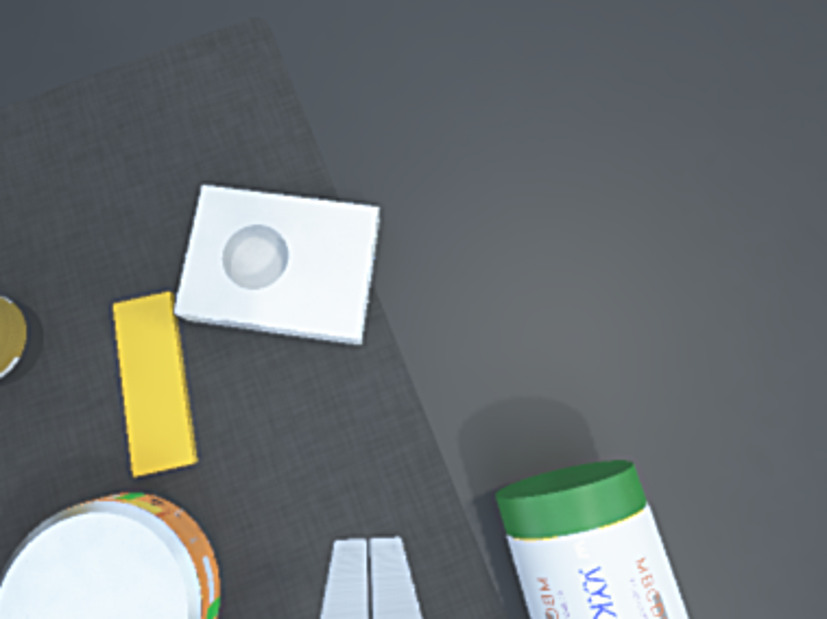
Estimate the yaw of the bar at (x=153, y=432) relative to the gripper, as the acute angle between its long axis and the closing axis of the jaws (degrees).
80
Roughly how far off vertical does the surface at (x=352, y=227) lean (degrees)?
90
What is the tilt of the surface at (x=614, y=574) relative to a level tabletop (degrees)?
2
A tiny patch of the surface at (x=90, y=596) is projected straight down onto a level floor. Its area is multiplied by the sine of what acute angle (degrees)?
90
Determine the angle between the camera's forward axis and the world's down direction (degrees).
10
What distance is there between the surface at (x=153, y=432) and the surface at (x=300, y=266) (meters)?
0.10
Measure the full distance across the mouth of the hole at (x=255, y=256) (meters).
0.03
